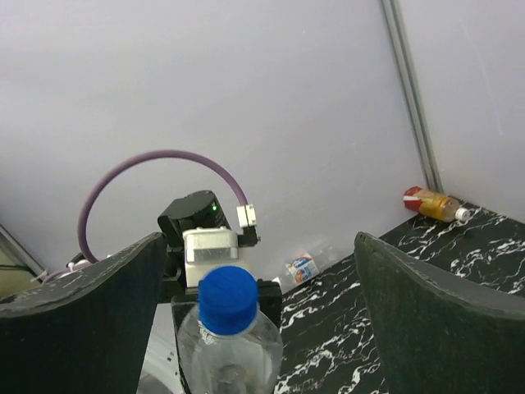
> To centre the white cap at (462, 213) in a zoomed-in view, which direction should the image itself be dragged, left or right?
Left
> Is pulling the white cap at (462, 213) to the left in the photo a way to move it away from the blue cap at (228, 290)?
No
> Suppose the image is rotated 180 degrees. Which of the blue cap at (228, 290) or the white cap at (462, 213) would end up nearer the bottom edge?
The white cap
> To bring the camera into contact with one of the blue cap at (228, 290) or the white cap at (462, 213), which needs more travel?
The white cap
